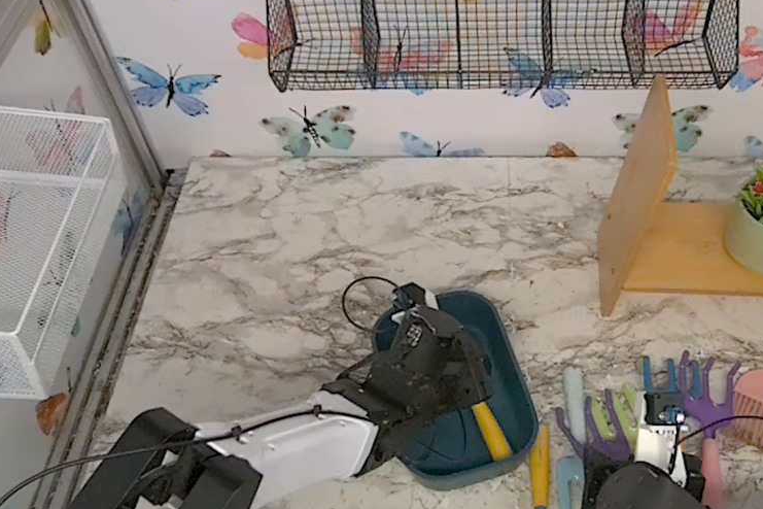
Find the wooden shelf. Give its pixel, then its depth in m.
(650, 244), 1.047 m
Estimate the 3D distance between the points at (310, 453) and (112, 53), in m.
0.78
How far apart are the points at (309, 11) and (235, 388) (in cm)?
49.5
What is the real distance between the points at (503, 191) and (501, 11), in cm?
30.2
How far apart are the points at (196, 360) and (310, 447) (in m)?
0.51
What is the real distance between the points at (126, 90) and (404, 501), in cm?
72.0
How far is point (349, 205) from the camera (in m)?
1.19
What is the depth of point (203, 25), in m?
1.06
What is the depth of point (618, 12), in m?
1.00
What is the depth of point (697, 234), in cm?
105.1
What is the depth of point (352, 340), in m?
1.04
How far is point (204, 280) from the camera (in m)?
1.10
